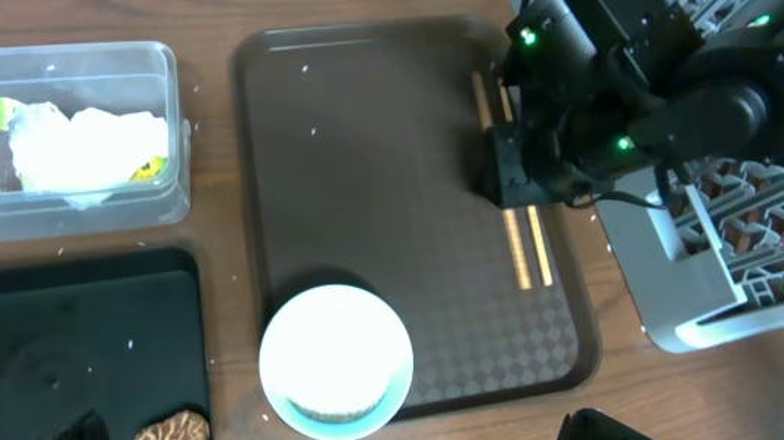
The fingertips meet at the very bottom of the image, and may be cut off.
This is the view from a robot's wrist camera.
How far am I from the black tray at <359, 117>, measured at the fingertips in meters? Round it.
Answer: From the fingertips, the distance to the black tray at <359, 117> comes to 0.44 meters.
Give the distance from the end effector fingertips to the white bowl at <337, 353>. In meters, please. Round it.
Answer: From the end effector fingertips to the white bowl at <337, 353> it is 0.32 meters.
